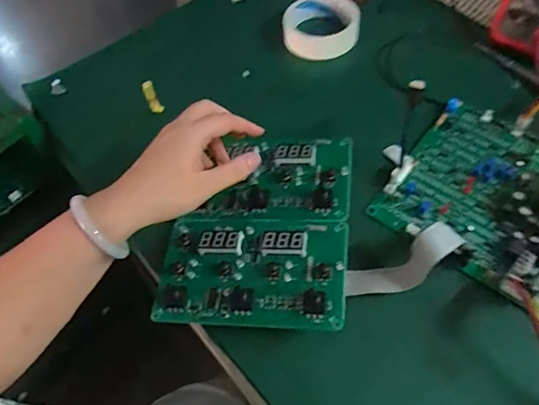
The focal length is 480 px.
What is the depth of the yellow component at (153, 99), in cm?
58.7
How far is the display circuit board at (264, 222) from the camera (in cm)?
44.8
